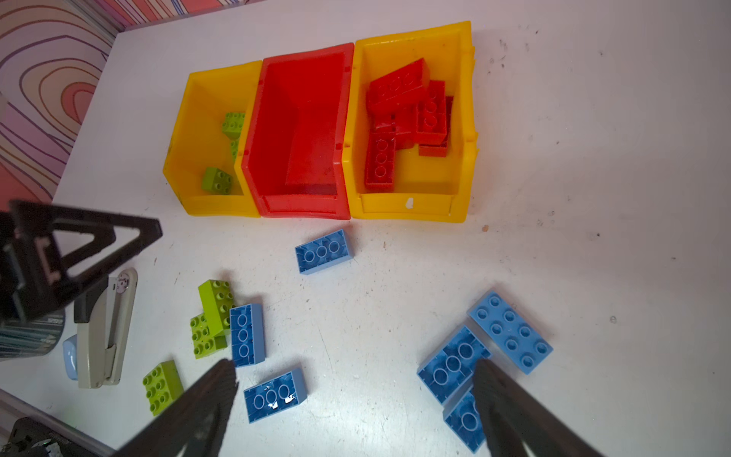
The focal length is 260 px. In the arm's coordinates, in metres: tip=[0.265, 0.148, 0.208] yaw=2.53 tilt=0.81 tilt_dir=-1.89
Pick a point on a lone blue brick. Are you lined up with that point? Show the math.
Lone blue brick: pixel (324, 251)
Spot straight below the gripper: (402, 333)
Error right in the image ≈ -0.086 m
Error up in the image ≈ 0.086 m
Image right, in the arm's axes = (cos(yaw), sin(yaw)) = (cos(2.53), sin(2.53)) = (-0.819, 0.574)
Image up, in the arm's axes = (-sin(yaw), cos(yaw)) = (-0.574, -0.819)
Move = error right × image right + error up × image up = -0.086 × (-0.819, 0.574) + 0.086 × (-0.574, -0.819) = (0.021, -0.120) m
New position = tip + move = (0.265, 0.148) + (0.021, -0.120) = (0.286, 0.028) m
Length of the move = √(0.021² + (-0.120)²) = 0.122 m
Lined up (within 0.02 m)? 0.122 ≥ 0.02, so no
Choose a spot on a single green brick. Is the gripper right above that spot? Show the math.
Single green brick: pixel (162, 387)
Spot straight below the gripper: (402, 333)
Error right in the image ≈ -0.297 m
Error up in the image ≈ -0.063 m
Image right, in the arm's axes = (cos(yaw), sin(yaw)) = (cos(2.53), sin(2.53)) = (-0.819, 0.574)
Image up, in the arm's axes = (-sin(yaw), cos(yaw)) = (-0.574, -0.819)
Move = error right × image right + error up × image up = -0.297 × (-0.819, 0.574) + (-0.063) × (-0.574, -0.819) = (0.279, -0.119) m
New position = tip + move = (0.265, 0.148) + (0.279, -0.119) = (0.544, 0.029) m
Length of the move = √(0.279² + (-0.119)²) = 0.303 m
Lined up (within 0.02 m)? 0.303 ≥ 0.02, so no
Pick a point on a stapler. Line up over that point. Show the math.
Stapler: pixel (105, 328)
Spot straight below the gripper: (402, 333)
Error right in the image ≈ -0.411 m
Error up in the image ≈ 0.001 m
Image right, in the arm's axes = (cos(yaw), sin(yaw)) = (cos(2.53), sin(2.53)) = (-0.819, 0.574)
Image up, in the arm's axes = (-sin(yaw), cos(yaw)) = (-0.574, -0.819)
Move = error right × image right + error up × image up = -0.411 × (-0.819, 0.574) + 0.001 × (-0.574, -0.819) = (0.336, -0.237) m
New position = tip + move = (0.265, 0.148) + (0.336, -0.237) = (0.601, -0.089) m
Length of the move = √(0.336² + (-0.237)²) = 0.411 m
Lined up to begin with (within 0.02 m)? 0.411 ≥ 0.02, so no
